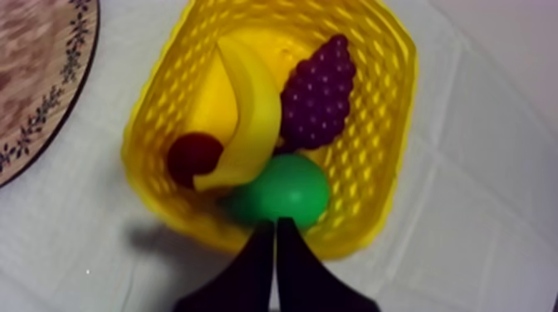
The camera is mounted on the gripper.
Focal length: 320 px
- the red fruit at (x=193, y=158) depth value: 23.6 cm
- the banana at (x=248, y=108) depth from viewpoint: 26.5 cm
- viewer distance to the grapes at (x=320, y=90): 26.7 cm
- the basket at (x=391, y=59) depth estimate: 25.9 cm
- depth reading for the surface at (x=546, y=115): 44.6 cm
